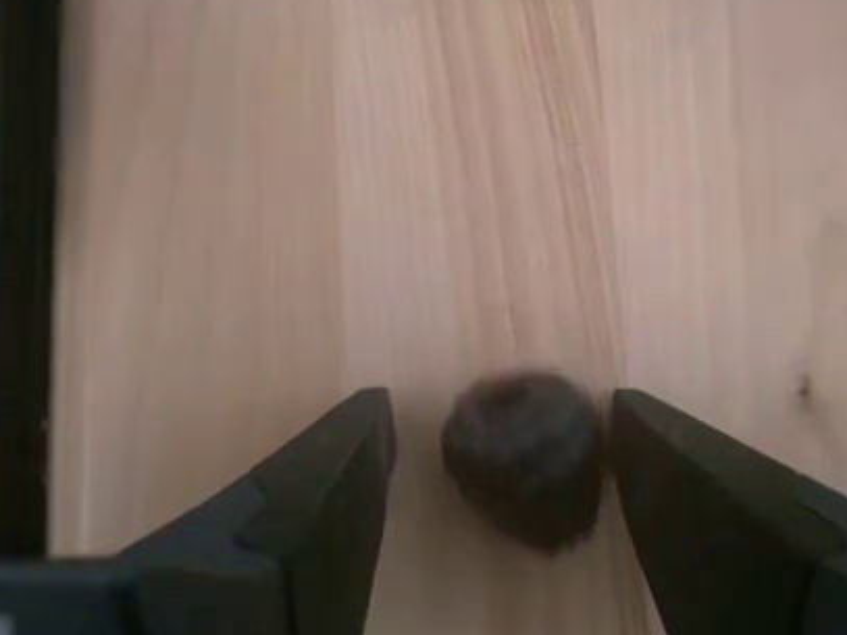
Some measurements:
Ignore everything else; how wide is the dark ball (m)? 0.023 m
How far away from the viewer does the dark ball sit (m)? 0.098 m
